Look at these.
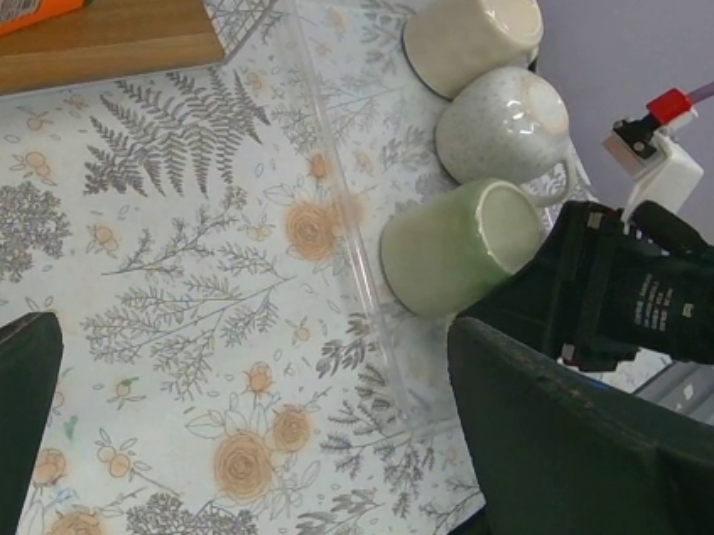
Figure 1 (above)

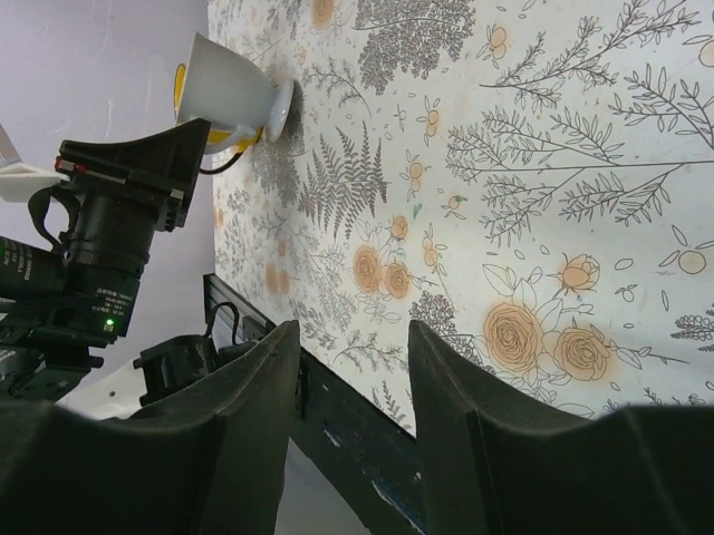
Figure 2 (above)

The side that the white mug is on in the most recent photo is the left.
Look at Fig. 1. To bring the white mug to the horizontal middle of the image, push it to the left.
